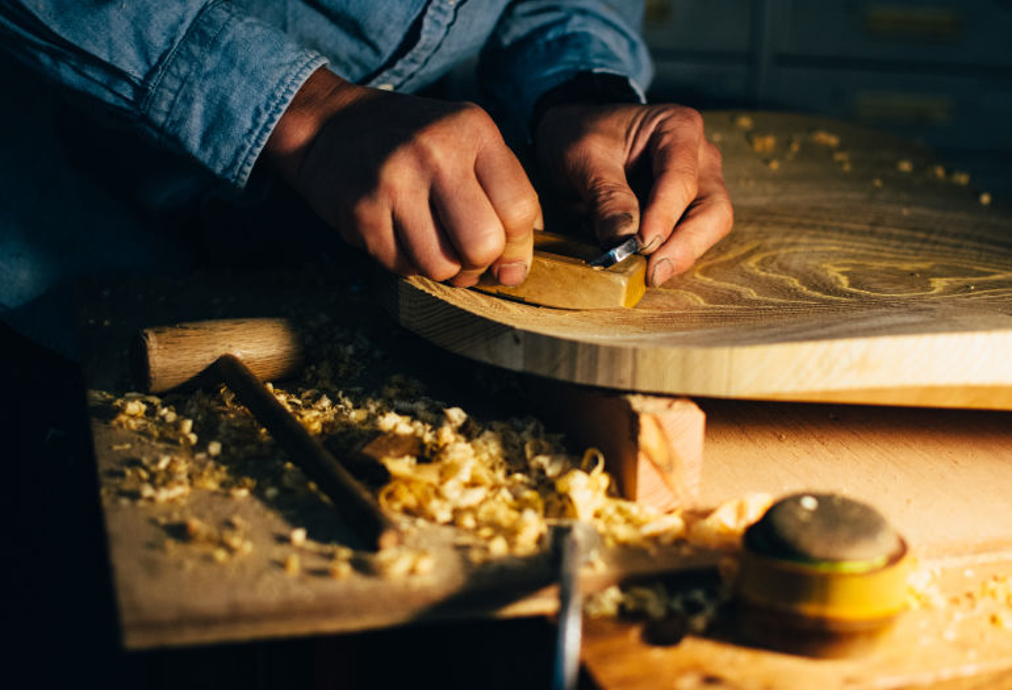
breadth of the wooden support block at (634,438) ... 54 mm
